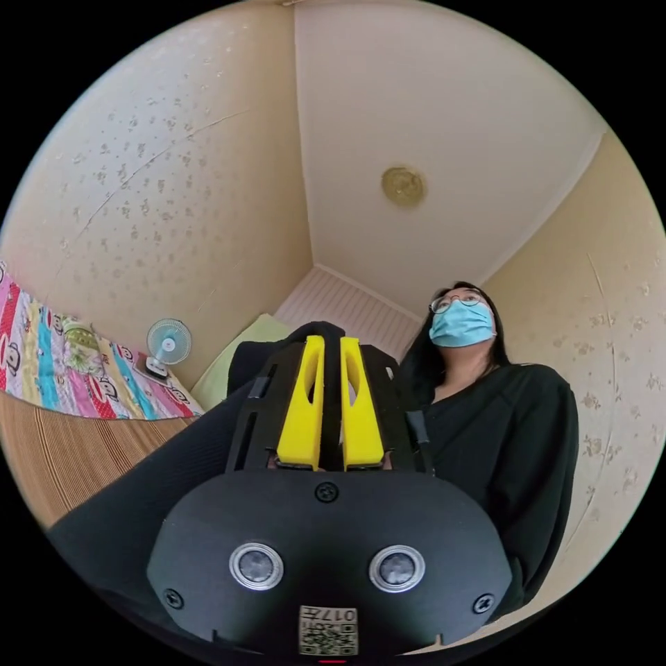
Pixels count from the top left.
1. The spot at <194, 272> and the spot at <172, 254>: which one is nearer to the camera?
the spot at <172, 254>
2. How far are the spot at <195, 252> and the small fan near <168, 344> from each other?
2.7 feet
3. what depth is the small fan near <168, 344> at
4.1 feet
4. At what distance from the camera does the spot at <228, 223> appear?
4.7 feet
